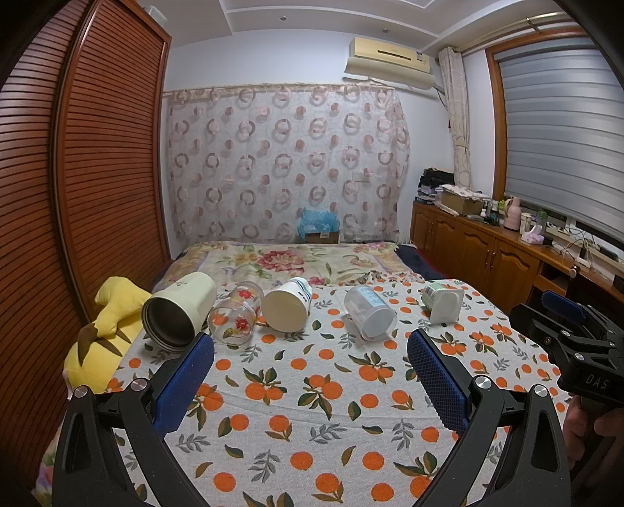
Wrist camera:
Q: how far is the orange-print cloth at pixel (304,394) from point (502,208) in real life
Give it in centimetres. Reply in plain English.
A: As the crow flies, point (502,208) to the orange-print cloth at pixel (304,394) is 197.4 cm.
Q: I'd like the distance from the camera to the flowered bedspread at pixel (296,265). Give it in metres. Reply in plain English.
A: From the viewpoint of this photo, the flowered bedspread at pixel (296,265) is 1.270 m away.
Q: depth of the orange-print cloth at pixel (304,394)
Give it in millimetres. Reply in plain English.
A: The orange-print cloth at pixel (304,394) appears at a camera distance of 248 mm.
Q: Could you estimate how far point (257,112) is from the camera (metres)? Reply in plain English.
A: From the lens, point (257,112) is about 1.785 m away.
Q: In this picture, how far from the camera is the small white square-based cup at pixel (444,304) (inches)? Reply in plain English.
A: From the viewpoint of this photo, the small white square-based cup at pixel (444,304) is 14.0 in away.
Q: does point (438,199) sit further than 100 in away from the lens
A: No.
